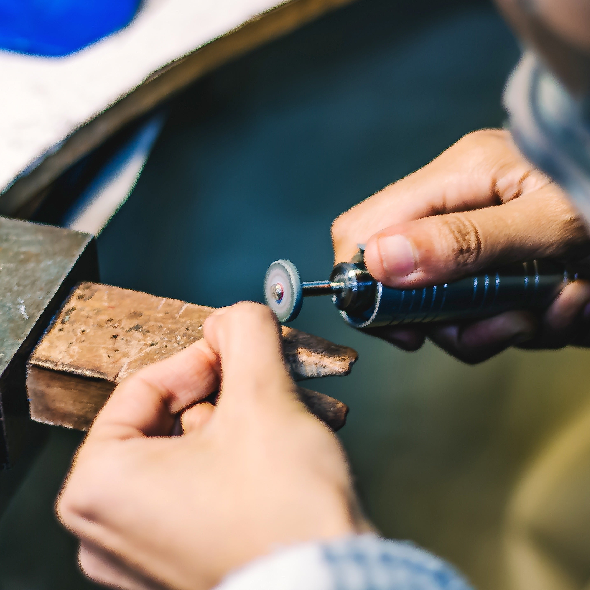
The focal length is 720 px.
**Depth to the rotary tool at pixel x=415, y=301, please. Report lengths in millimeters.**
Roughly 267 mm

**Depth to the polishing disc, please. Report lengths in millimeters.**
Roughly 253 mm

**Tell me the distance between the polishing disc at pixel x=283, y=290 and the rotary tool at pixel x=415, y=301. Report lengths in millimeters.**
Roughly 51 mm

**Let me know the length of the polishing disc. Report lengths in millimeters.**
Roughly 22 mm

